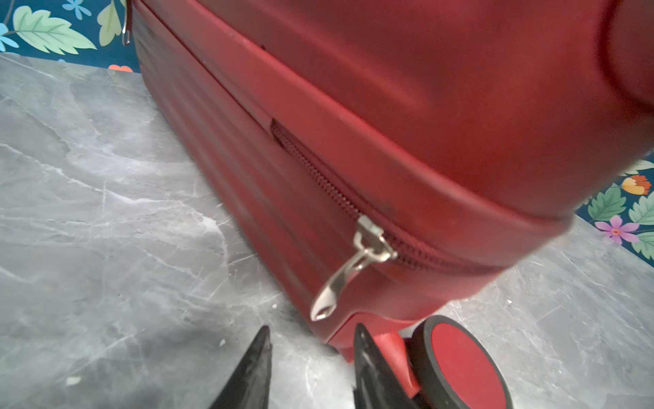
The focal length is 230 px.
Q: How should the jaws travel relative to themselves to get to the red caster wheel located at x=460, y=365? A rough figure will do.
A: 3 inches right, 2 inches down, 1 inch forward
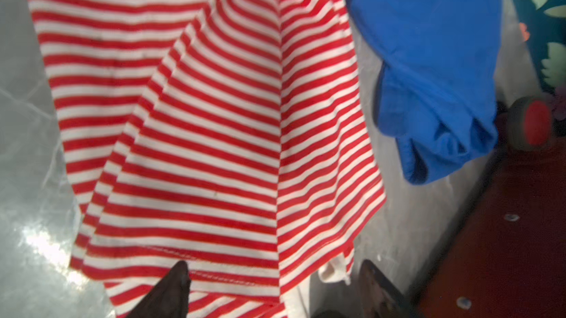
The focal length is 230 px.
Q: How should the jaws travel relative to themselves to get to the red-and-white striped cloth located at x=210, y=114? A rough figure will do.
A: 2 inches left, 2 inches up, 3 inches forward
